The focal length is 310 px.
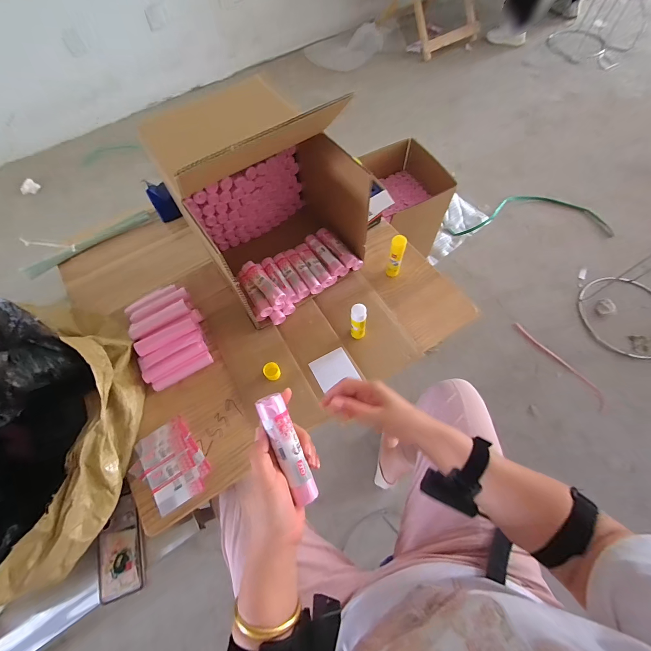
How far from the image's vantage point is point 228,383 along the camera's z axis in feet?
2.11

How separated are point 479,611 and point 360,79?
109.96 inches

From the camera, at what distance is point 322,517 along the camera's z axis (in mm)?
914

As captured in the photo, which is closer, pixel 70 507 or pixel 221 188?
pixel 70 507

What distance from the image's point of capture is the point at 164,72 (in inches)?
76.85

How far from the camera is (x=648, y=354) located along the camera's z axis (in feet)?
3.68

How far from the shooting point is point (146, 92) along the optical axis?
197.4 centimetres

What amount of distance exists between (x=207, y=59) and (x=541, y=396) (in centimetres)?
266.4

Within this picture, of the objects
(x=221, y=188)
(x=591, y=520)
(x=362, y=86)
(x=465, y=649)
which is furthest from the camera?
(x=362, y=86)

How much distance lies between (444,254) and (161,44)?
2124 mm

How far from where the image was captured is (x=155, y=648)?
988 mm

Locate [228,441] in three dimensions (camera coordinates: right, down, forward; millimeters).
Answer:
(-186, 222, 589)

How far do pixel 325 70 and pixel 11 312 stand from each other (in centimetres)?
240.9

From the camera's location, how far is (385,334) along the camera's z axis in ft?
2.23

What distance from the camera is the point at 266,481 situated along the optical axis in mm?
314

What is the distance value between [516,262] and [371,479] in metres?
1.18

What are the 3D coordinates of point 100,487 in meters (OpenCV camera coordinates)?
(-0.393, 0.283, 0.537)

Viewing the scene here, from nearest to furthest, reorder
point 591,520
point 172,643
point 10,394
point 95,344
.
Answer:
point 591,520
point 10,394
point 95,344
point 172,643

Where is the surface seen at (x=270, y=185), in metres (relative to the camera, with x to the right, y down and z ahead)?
(-0.128, -0.323, 0.712)

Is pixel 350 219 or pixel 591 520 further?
pixel 350 219

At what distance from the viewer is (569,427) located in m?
1.01

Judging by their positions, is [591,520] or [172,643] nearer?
[591,520]

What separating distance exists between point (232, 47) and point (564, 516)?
9.145ft
